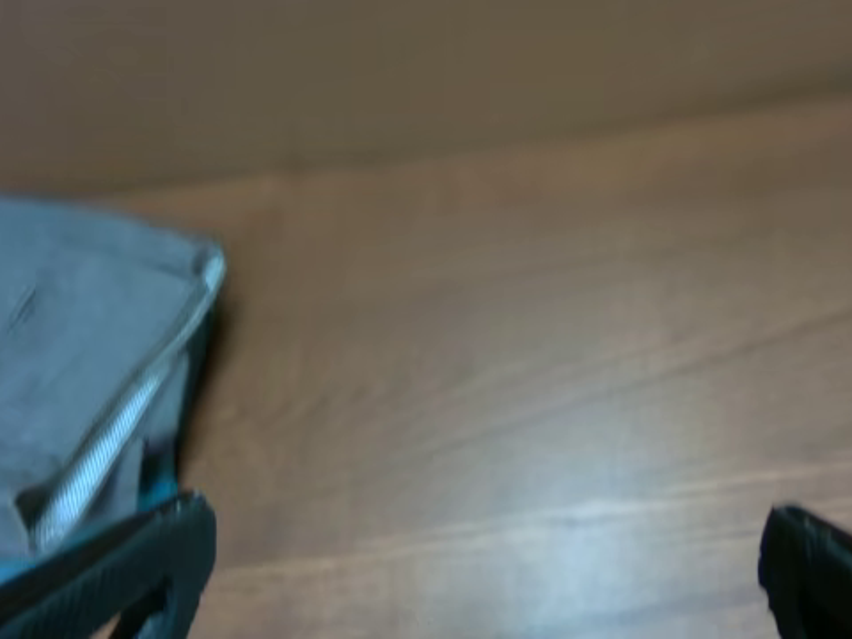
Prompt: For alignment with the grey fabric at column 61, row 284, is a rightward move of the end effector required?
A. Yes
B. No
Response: B

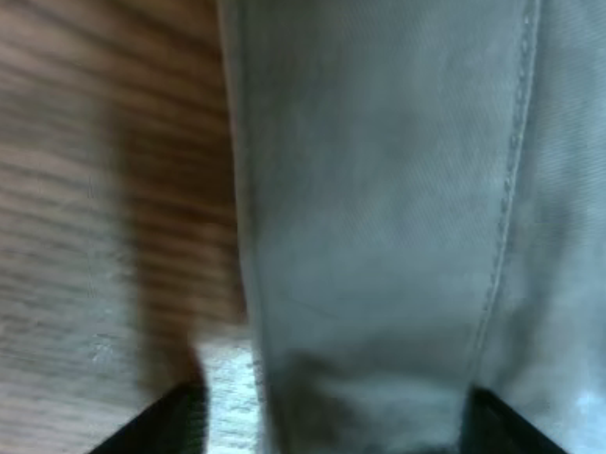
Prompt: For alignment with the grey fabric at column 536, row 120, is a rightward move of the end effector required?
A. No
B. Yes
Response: B

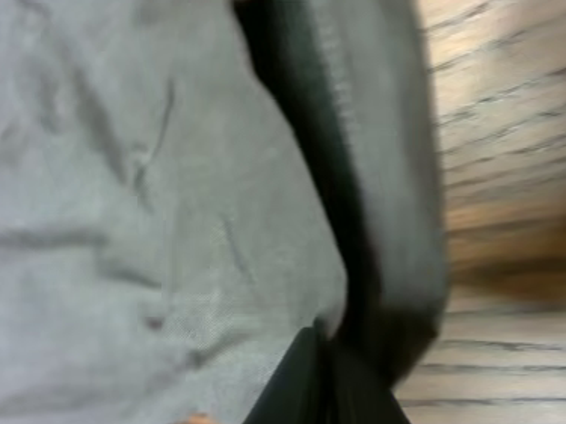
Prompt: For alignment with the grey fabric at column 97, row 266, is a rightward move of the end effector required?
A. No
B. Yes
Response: A

